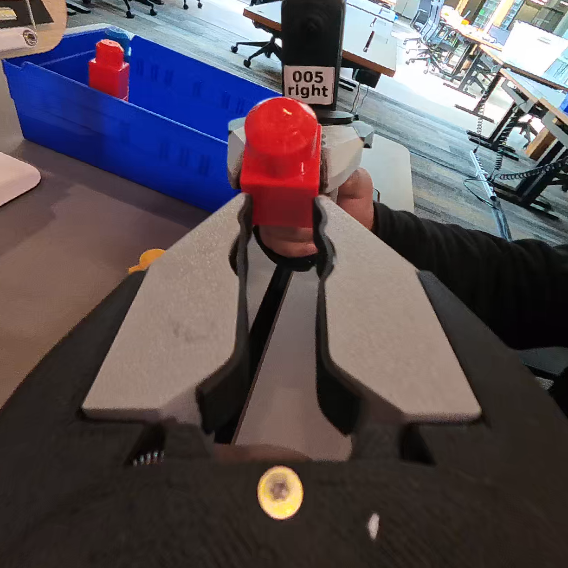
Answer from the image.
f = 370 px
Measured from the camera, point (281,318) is 372 millimetres away.
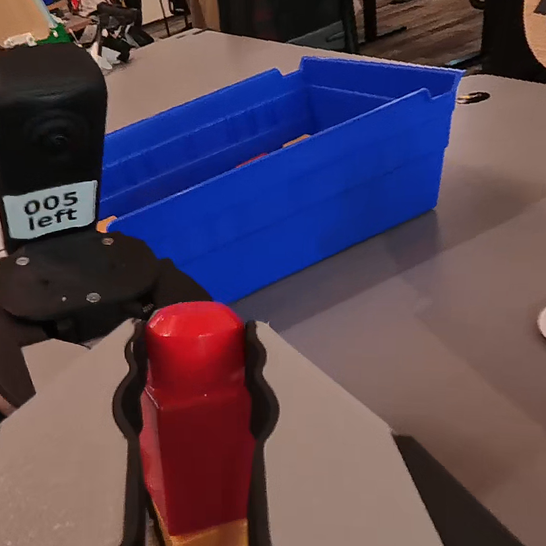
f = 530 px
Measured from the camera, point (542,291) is 369 millimetres away.
